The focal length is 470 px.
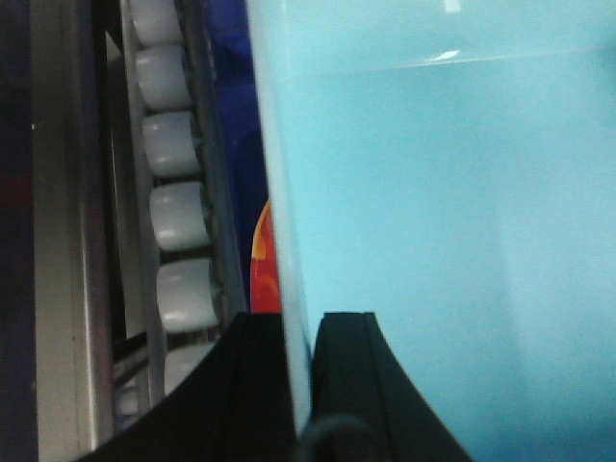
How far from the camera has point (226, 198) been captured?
23.5 centimetres

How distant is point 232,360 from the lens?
8.9cm

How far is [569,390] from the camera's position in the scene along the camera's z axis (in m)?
0.197

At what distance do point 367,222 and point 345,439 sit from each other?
0.470ft

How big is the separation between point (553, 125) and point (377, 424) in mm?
197

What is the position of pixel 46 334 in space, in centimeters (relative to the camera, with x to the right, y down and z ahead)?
(-12.3, 6.2, 23.8)

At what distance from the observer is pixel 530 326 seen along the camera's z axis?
7.94 inches

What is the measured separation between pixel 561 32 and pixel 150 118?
0.196m

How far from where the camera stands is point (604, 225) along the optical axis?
0.210 meters

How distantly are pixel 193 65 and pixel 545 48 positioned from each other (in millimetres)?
172

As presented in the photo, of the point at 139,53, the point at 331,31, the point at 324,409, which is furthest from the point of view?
the point at 139,53

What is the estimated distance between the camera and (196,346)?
211mm

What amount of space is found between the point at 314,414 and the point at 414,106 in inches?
6.85

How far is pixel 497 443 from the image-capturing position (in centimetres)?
19.2

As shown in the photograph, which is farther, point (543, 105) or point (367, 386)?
point (543, 105)

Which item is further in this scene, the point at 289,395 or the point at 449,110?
the point at 449,110

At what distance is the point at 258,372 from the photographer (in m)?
0.086

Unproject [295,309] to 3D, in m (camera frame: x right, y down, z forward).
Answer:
(0.000, 0.019, 0.090)

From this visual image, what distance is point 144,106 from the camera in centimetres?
24.7

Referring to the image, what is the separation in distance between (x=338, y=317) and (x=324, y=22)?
0.432 ft

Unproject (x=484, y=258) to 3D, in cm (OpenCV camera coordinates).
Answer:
(8.1, 2.1, 20.6)

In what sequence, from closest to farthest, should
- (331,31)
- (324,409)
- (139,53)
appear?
(324,409) < (331,31) < (139,53)

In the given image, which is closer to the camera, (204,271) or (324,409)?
(324,409)
